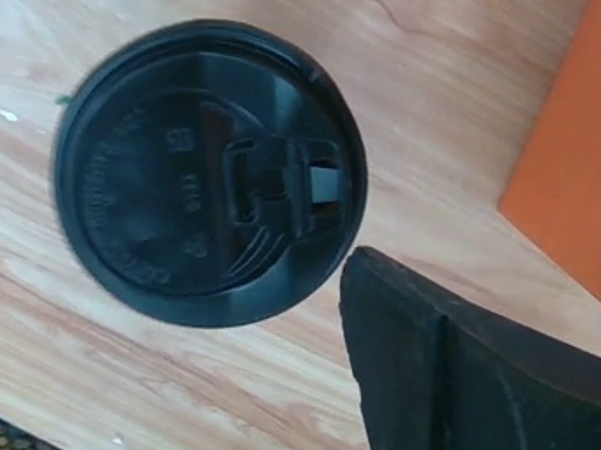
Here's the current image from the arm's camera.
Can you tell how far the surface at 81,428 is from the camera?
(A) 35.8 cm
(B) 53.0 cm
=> A
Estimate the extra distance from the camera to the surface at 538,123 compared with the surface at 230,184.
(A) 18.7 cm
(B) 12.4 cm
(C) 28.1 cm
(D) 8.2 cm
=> B
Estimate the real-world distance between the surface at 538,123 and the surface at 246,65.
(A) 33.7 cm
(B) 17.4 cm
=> B
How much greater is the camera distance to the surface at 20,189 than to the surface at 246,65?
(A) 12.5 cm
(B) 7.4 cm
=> A
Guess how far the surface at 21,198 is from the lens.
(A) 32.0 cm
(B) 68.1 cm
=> A
